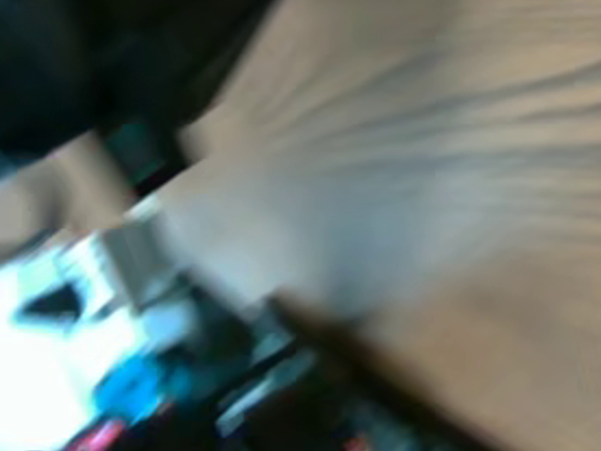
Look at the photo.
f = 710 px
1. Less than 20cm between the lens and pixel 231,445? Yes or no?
no
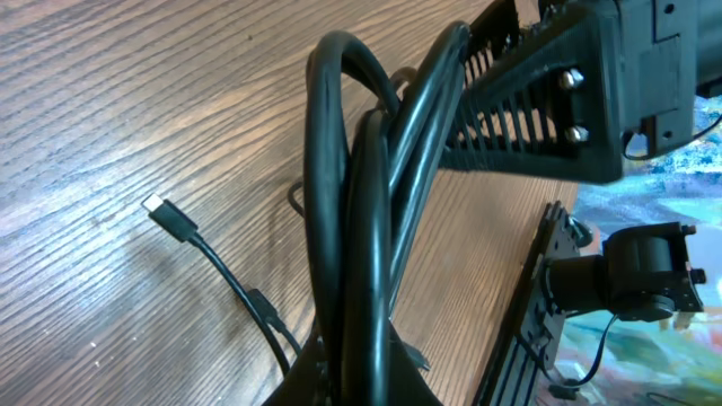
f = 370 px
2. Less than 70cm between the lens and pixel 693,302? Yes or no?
yes
